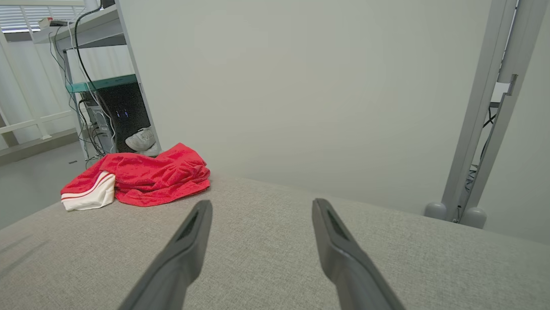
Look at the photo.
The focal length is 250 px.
Which is nearer in depth, the spot at (512, 131) or the spot at (31, 71)?
The spot at (512, 131).
Camera-to-spot at (443, 77) range?
46.5 cm.
Determine whether the spot at (271, 186) is positioned farther from the camera than the spot at (195, 38). Write 1 for yes and 0 for no.
0
Can you tell how far the spot at (218, 170) is from the camera?
86.4 cm.
how far the spot at (512, 131) from the spot at (271, 186)
43.2 cm.
